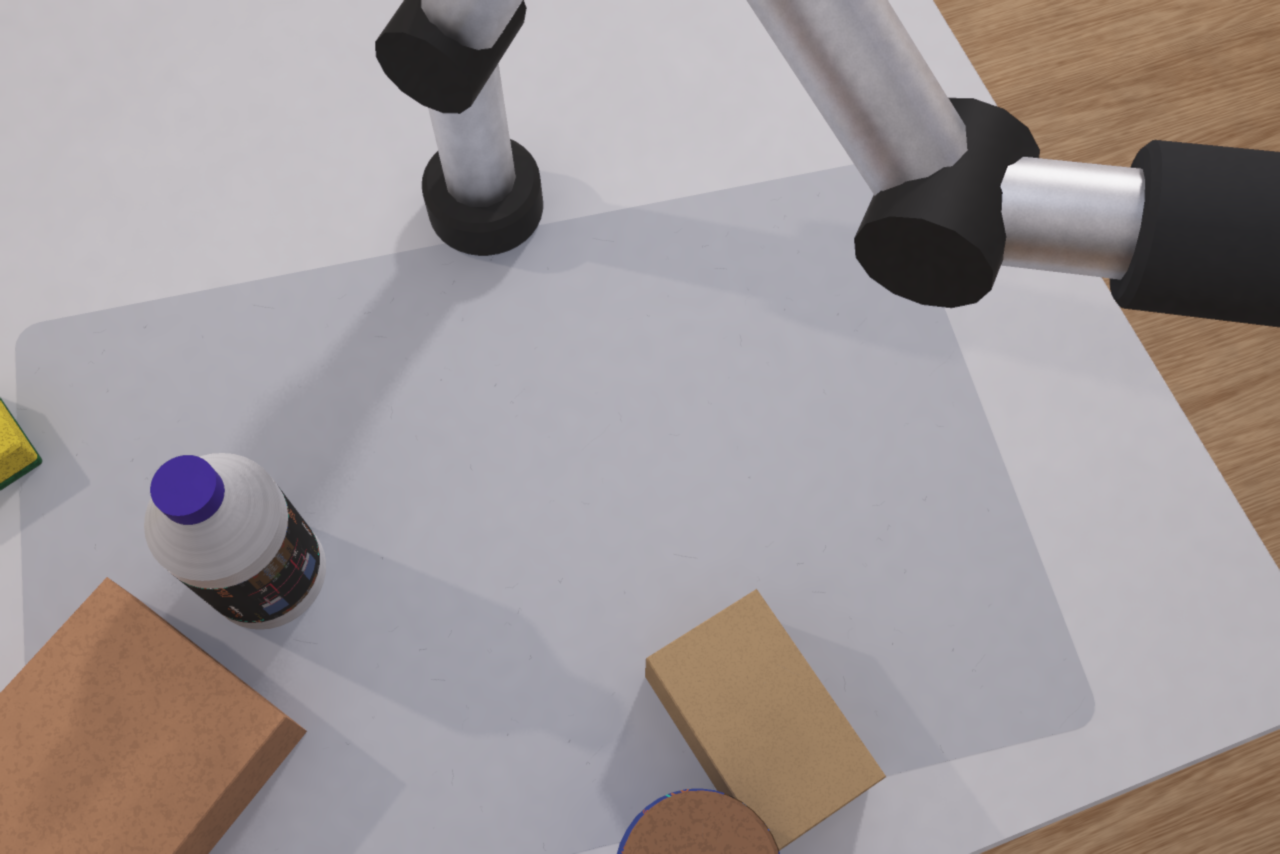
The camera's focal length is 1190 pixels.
Measured from the camera, pixel (359,255) is 0.760 m away.
The depth of the bottle at (234,539) is 0.569 m.
Of the two, the box at (761,719) and pixel (339,175), the farther is pixel (339,175).
Between pixel (189,665) and pixel (1174,37), the one more in the foreground is pixel (189,665).
The camera is separated from pixel (1204,657) by 0.661 m.
